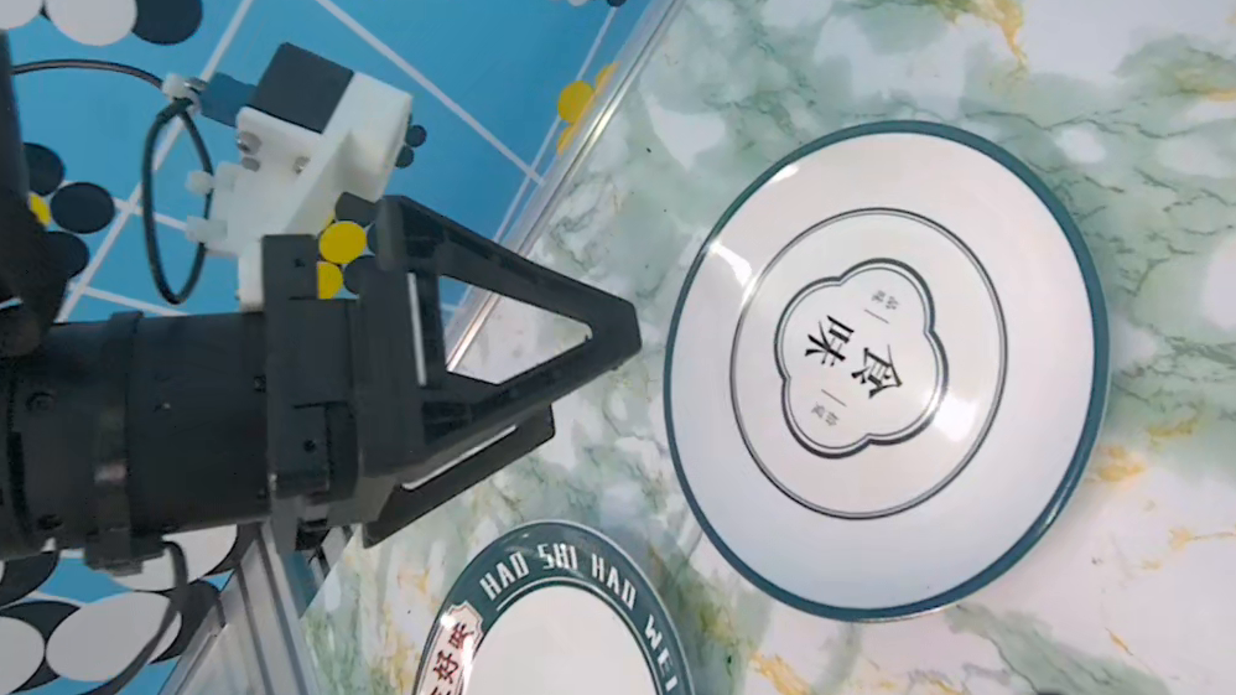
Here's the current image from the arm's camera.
the plate at x=884, y=342 width across	6.9 inches.
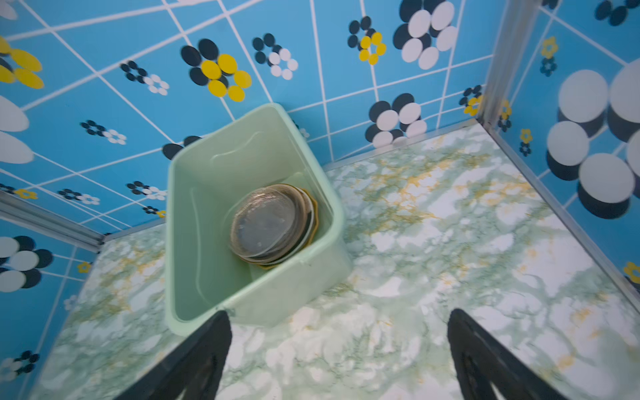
the bin width across	10.2 inches.
